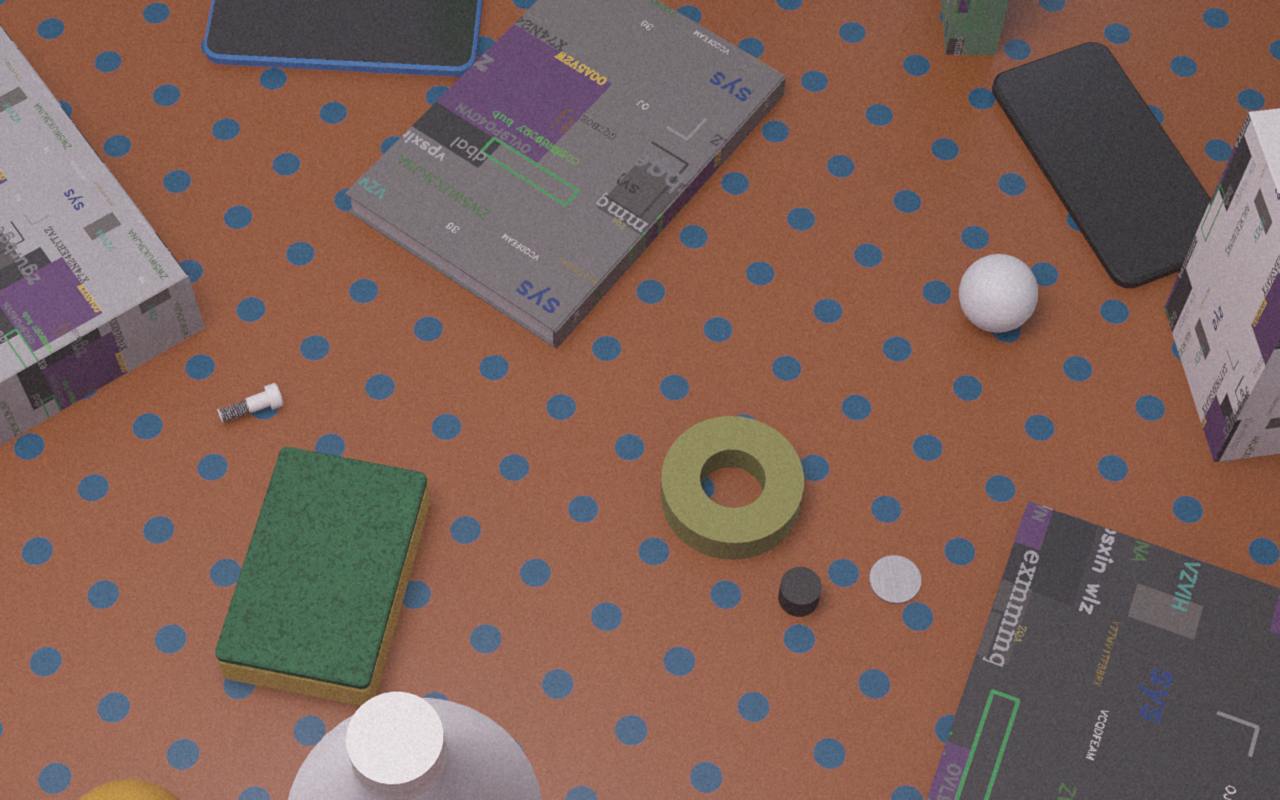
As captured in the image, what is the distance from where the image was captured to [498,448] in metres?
1.06

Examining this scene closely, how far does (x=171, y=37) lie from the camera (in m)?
1.19

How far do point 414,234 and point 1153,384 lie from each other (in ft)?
1.27

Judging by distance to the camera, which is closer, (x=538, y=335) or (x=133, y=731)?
(x=133, y=731)

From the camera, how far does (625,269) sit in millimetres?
1114

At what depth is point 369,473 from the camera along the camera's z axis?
1.02 metres

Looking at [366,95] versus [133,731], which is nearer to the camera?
[133,731]

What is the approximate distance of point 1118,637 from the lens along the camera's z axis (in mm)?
1008

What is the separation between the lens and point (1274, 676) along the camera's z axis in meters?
1.00

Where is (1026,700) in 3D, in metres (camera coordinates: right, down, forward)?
(0.179, 0.139, 0.992)

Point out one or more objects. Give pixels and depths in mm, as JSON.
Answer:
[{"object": "book", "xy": [565, 154], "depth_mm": 1131}, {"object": "ball", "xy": [998, 293], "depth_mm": 1071}]

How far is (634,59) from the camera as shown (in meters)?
1.16

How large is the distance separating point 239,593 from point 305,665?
0.160 ft

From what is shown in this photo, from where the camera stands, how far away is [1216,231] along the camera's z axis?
3.357ft

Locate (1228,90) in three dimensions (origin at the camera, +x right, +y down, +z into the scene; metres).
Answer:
(0.325, -0.171, 1.181)

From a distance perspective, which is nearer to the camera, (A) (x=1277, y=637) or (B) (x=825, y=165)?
(A) (x=1277, y=637)

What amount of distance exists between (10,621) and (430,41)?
390 millimetres

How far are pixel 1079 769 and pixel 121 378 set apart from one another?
19.95 inches
